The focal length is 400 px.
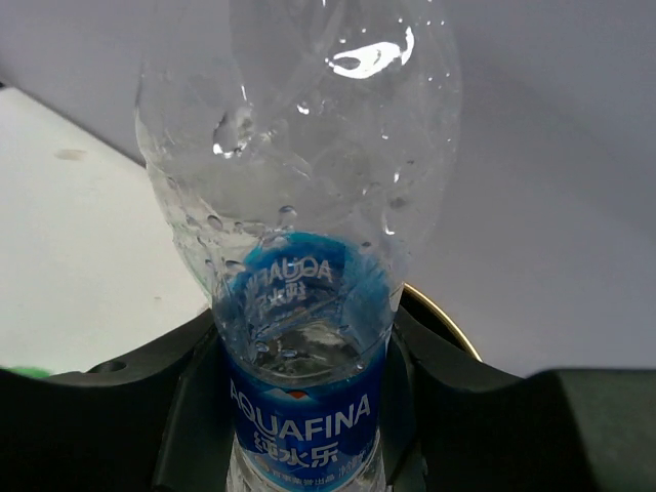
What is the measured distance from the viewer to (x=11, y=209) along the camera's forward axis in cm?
49.8

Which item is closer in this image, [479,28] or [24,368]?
[479,28]

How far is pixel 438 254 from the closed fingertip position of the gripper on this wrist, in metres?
0.410

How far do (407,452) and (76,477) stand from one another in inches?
2.24

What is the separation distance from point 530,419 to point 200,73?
1.727 feet

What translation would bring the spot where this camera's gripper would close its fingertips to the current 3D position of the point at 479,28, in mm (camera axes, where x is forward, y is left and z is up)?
(204, -141, 216)

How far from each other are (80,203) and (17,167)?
9.5 cm

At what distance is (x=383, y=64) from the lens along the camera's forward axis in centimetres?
40.0

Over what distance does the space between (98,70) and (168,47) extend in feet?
0.442

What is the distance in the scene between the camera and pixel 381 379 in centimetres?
10.9

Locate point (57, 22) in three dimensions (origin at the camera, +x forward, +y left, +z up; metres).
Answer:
(0.510, 0.347, 0.296)

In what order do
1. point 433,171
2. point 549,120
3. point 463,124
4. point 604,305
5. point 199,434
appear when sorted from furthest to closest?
point 604,305 → point 433,171 → point 463,124 → point 549,120 → point 199,434

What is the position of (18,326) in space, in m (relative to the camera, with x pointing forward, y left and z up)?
(0.426, 0.332, -0.080)

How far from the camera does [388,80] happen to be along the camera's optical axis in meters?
0.408

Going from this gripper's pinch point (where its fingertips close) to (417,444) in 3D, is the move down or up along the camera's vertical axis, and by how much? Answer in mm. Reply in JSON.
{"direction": "down", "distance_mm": 18}

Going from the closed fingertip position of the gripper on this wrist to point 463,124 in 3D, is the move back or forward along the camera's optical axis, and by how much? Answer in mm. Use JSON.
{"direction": "forward", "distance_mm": 262}

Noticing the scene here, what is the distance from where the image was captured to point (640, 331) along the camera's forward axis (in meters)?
0.491

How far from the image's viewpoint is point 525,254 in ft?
1.583

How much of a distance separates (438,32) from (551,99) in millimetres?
123

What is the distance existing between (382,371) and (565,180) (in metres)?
0.394

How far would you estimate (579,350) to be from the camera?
21.48 inches

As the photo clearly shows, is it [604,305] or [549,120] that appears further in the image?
[604,305]

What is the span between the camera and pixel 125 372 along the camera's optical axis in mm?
71

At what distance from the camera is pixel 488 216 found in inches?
18.45

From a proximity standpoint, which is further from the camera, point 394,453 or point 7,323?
point 7,323

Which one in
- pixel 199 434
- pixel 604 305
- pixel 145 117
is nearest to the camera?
pixel 199 434

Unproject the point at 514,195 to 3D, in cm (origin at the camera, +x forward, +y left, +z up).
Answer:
(44.0, -20.5, 6.3)
